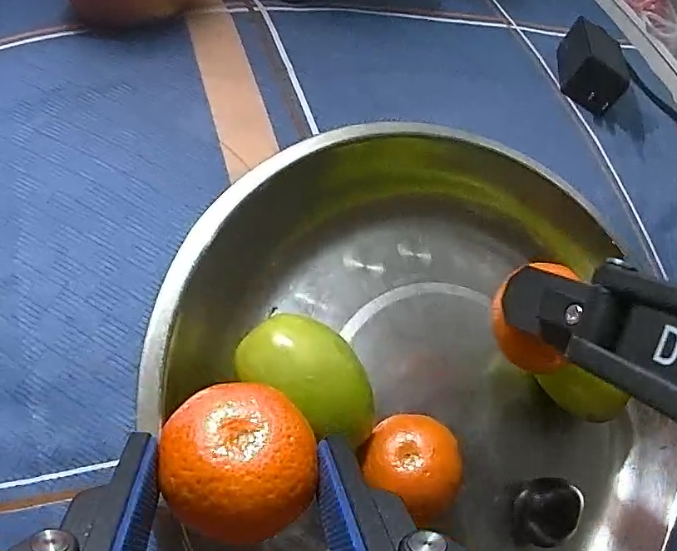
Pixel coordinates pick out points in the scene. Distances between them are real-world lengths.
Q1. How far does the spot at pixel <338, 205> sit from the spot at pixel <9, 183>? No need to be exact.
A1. 14 cm

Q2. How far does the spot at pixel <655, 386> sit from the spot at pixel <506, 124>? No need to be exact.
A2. 24 cm

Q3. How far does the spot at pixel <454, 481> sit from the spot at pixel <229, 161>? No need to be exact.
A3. 16 cm

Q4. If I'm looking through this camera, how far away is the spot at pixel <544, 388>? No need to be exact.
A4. 20 cm

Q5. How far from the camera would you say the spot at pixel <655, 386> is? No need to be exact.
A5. 8 cm

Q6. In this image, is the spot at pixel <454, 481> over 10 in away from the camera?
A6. Nope

